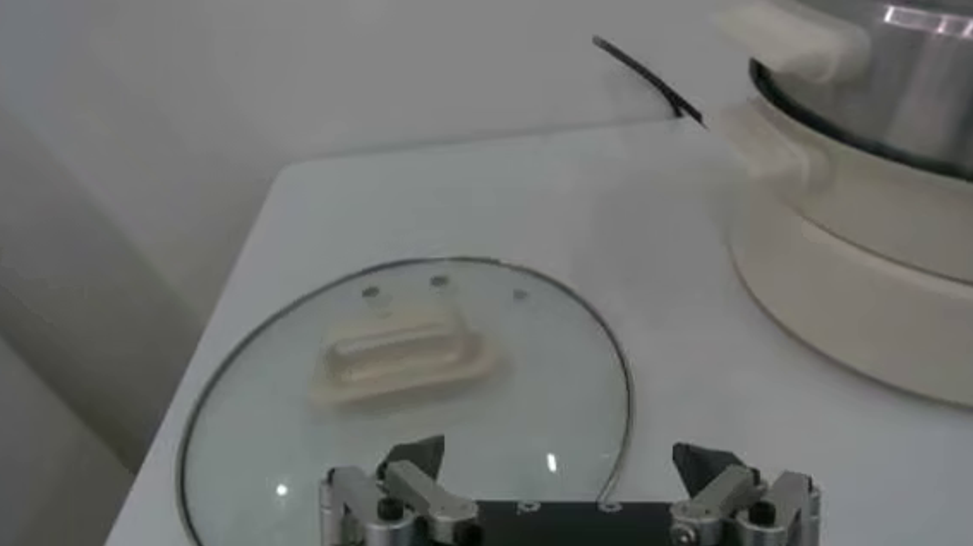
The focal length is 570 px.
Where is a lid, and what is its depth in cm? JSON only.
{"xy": [455, 349], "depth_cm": 34.2}
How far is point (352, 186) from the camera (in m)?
0.572
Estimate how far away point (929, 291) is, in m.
0.298
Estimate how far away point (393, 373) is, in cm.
33.4
